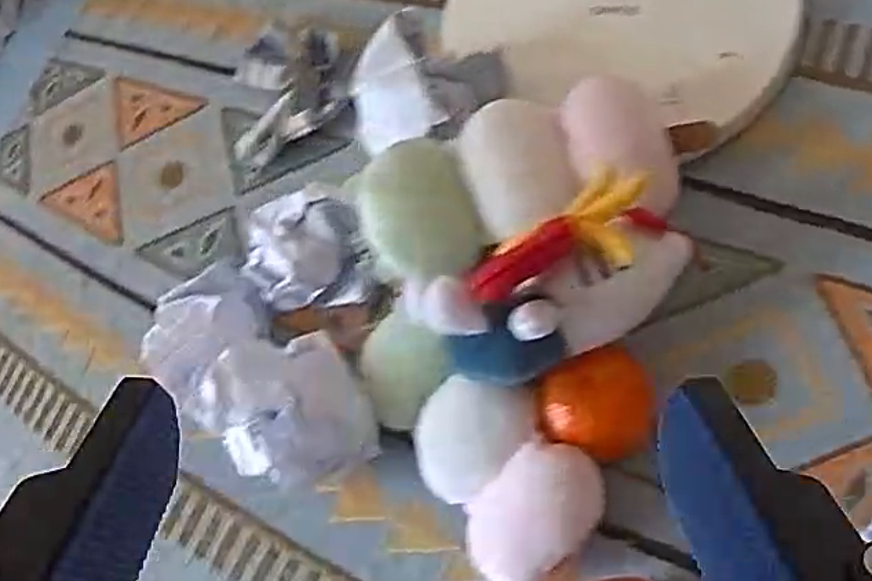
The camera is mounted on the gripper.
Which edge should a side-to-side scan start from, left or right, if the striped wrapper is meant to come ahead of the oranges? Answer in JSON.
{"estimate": "left"}
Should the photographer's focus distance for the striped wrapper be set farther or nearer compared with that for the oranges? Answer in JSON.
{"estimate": "farther"}
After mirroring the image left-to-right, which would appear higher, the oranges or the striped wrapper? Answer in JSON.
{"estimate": "the striped wrapper"}
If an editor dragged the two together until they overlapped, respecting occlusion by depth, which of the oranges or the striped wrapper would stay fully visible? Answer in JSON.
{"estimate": "the oranges"}
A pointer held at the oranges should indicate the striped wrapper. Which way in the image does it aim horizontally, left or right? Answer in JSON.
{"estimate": "left"}
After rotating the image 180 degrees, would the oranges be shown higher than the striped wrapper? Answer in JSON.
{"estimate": "yes"}
